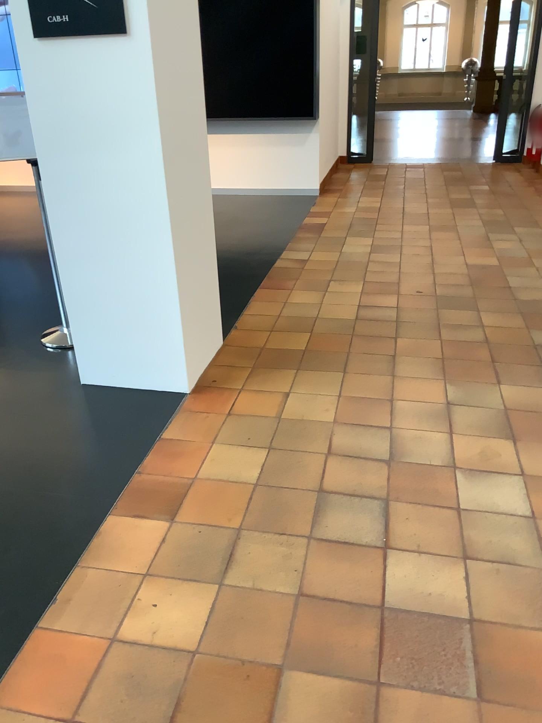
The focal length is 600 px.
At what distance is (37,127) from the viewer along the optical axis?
2.59 metres

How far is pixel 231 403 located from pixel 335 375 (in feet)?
1.93

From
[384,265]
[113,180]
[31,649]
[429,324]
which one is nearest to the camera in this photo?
[31,649]

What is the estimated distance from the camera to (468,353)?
330 centimetres

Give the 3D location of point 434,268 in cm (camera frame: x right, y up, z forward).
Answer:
(127, 66, 461)

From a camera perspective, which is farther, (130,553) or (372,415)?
(372,415)

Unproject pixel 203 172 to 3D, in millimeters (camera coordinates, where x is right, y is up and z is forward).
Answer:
(-328, 893, 2953)

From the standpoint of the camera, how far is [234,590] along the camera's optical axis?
1.86 metres

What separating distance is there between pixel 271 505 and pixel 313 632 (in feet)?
1.86

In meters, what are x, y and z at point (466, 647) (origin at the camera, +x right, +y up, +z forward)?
(0.54, -0.81, 1.65)

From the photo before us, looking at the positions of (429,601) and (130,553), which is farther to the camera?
(130,553)

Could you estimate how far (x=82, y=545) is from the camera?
6.74 feet

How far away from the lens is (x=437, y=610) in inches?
69.5

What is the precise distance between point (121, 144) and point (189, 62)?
0.55 metres

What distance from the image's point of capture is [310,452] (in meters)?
2.50

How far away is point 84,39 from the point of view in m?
2.36

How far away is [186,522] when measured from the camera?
7.04ft

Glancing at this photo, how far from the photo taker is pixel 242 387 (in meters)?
3.03

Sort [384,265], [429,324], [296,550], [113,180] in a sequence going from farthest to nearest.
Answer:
[384,265] > [429,324] > [113,180] > [296,550]

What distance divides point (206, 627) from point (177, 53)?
2.30m

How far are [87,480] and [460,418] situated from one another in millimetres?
1628

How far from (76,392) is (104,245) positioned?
30.8 inches
